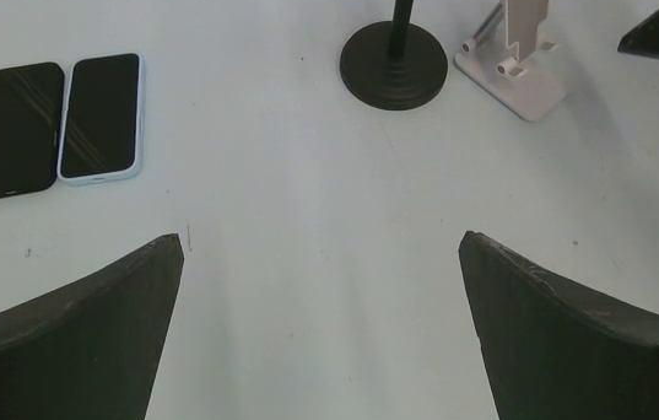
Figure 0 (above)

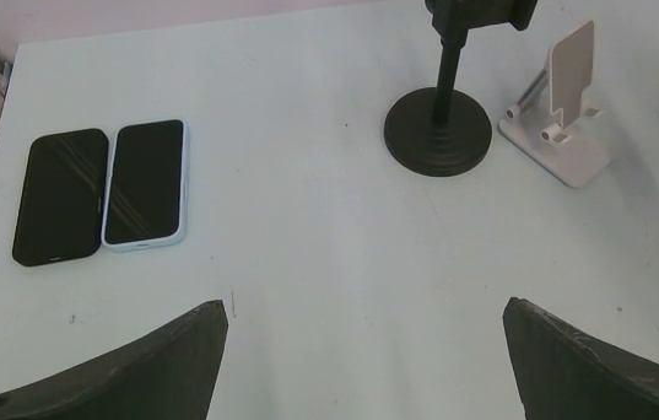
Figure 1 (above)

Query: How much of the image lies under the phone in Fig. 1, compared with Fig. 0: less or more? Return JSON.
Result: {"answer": "less"}
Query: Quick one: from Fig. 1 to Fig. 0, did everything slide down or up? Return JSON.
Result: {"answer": "up"}
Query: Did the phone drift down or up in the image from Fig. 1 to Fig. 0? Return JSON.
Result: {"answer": "up"}
